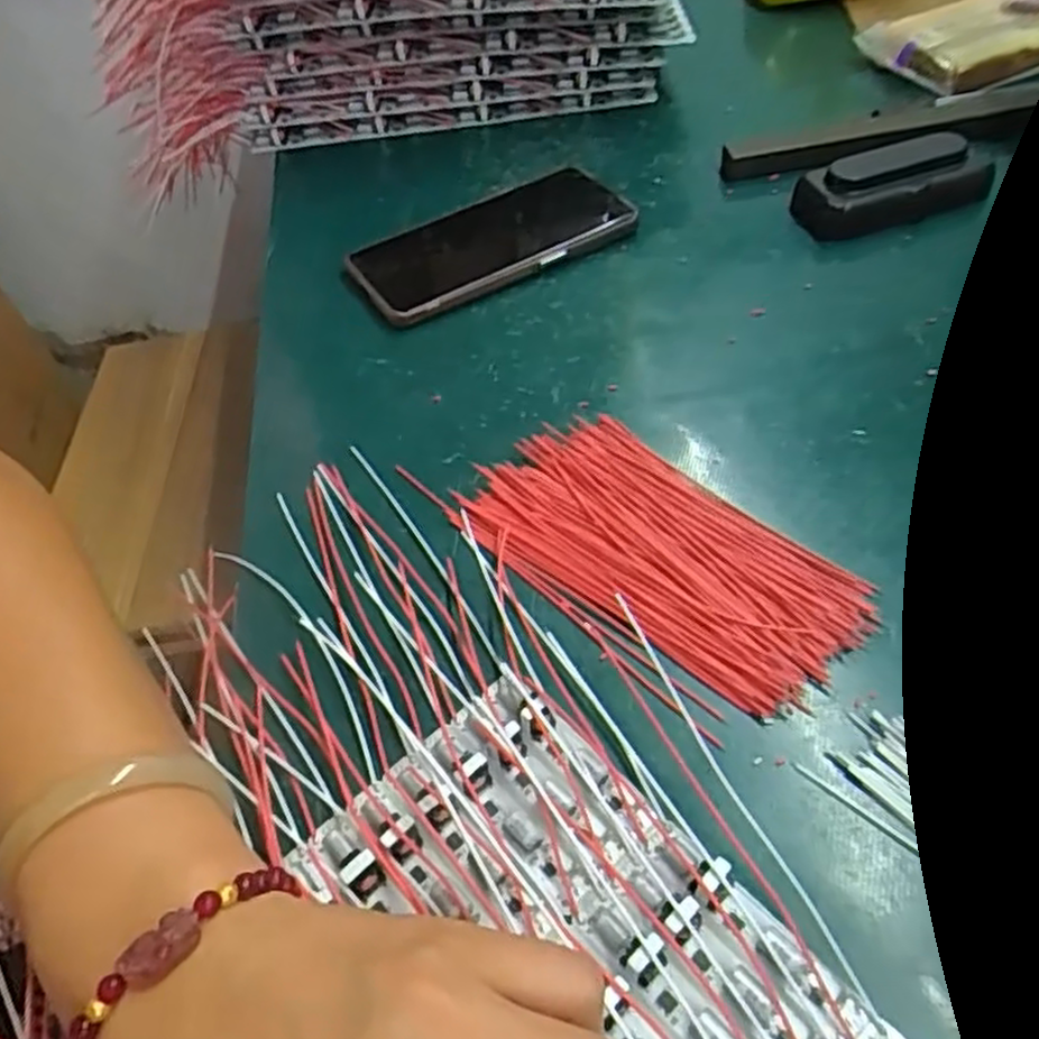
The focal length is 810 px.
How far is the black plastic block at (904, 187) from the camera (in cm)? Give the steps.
Edge pixels: (790, 214), (992, 159)
Real span ≈ 11.9 cm
Span in the image = √((992 - 790)² + (214 - 159)²) = 209 px
Depth = focal length · real span / span in the image = 810 · 11.9 / 209 = 46.1 cm
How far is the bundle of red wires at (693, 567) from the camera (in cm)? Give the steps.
Edge pixels: (481, 465), (821, 683)
Real span ≈ 16.2 cm
Span in the image = √((821 - 481)² + (683 - 465)²) = 404 px
Depth = focal length · real span / span in the image = 810 · 16.2 / 404 = 32.5 cm
